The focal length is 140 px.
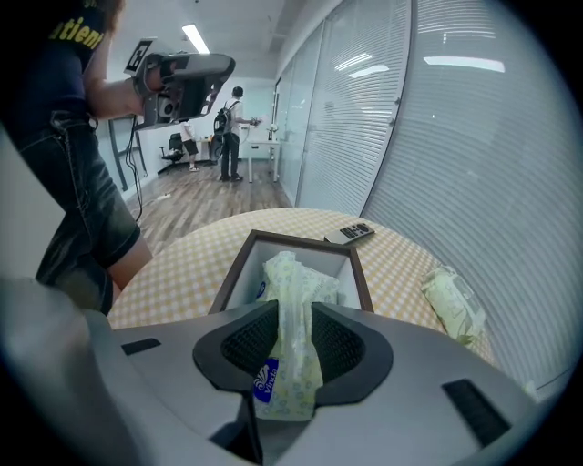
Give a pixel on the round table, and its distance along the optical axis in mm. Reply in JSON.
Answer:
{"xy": [173, 273], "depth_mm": 192}

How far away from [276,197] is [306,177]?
90.6cm

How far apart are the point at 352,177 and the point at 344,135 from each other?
0.307m

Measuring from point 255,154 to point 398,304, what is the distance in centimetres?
443.1

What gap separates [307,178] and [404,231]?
1149 mm

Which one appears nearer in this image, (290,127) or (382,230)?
(382,230)

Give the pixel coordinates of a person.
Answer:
(229, 127)

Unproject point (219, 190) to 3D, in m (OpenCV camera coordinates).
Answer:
(-1.288, -0.764, 2.242)

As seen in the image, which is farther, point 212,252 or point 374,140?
point 374,140

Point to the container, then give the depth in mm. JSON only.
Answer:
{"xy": [363, 280], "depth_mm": 122}

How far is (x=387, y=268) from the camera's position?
0.256m

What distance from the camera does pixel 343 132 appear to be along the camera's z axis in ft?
2.512

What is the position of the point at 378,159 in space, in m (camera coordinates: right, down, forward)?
(0.419, -0.358, 0.557)

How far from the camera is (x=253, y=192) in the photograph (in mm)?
2288

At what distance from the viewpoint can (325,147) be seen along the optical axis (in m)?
1.004

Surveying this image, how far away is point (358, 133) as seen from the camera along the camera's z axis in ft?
2.119

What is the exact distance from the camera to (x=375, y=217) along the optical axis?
63.9cm

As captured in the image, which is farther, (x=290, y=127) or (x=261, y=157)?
(x=261, y=157)

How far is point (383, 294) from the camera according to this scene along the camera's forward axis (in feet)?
0.687

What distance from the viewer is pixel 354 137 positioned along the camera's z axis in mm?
683

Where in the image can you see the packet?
[290,365]
